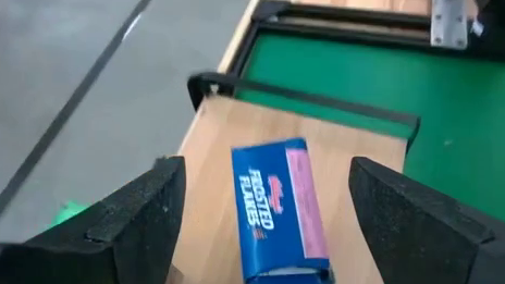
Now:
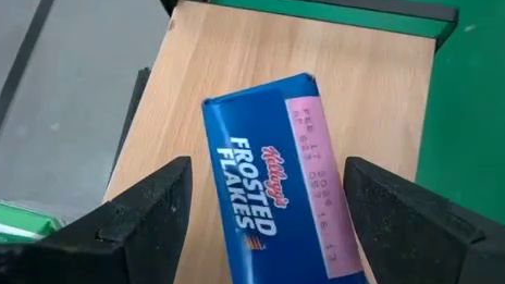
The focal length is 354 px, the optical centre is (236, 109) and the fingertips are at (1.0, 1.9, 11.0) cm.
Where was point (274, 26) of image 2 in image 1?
[284, 120]
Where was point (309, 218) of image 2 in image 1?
[295, 220]
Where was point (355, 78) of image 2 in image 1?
[342, 165]
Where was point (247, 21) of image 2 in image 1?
[263, 113]
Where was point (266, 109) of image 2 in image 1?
[273, 155]
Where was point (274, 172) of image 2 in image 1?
[275, 192]
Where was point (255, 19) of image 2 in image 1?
[269, 112]
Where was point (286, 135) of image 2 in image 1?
[285, 171]
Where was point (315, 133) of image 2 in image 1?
[303, 172]
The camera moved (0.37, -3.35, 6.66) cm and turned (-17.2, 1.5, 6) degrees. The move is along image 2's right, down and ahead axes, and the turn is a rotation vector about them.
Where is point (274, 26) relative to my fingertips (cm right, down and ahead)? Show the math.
Match in image 1: (284, 120)
Lens distortion: small
With the camera's turn undone = (284, 120) rotated by (17.2, -1.5, -6) degrees = (271, 7)
Parallax in y = 7 - 26 = -19 px
Pixels from centre = 7 - 109 = -102 px
Depth = (focal length · move down - pixels from centre · move ahead) / parallax = (354 · (-3.35) - (-102) · 6.66) / (-19) = (-1185.9 - (-679.32)) / (-19) = -506.58 / (-19) = 26.7 cm
Right of the camera = (x - centre x) · depth / focal length = (274 - 236) · 26.7 / 354 = 2.9 cm
Down from the camera = (y - centre y) · depth / focal length = (26 - 109) · 26.7 / 354 = -6.3 cm
From the fingertips = (right, down, depth) - fingertips = (2.9, -6.3, 26.7) - (1.0, 1.9, 11.0) = (1.9, -8.2, 15.7) cm
If I closed now, would that point be between the fingertips? no
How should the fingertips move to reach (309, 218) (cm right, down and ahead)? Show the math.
Match in image 1: (295, 220)
Lens distortion: small
With the camera's turn undone = (295, 220) rotated by (17.2, -1.5, -6) degrees = (288, 104)
Parallax in y = 104 - 218 = -114 px
Pixels from centre = 104 - 109 = -5 px
Depth = (focal length · move down - pixels from centre · move ahead) / parallax = (354 · (-3.35) - (-5) · 6.66) / (-114) = (-1185.9 - (-33.3)) / (-114) = -1152.6 / (-114) = 10.1 cm
Right of the camera = (x - centre x) · depth / focal length = (309 - 236) · 10.1 / 354 = 2.1 cm
Down from the camera = (y - centre y) · depth / focal length = (218 - 109) · 10.1 / 354 = 3.1 cm
From the fingertips = (right, down, depth) - fingertips = (2.1, 3.1, 10.1) - (1.0, 1.9, 11.0) = (1.1, 1.2, -0.9) cm
If I closed now, would that point be between the fingertips? yes
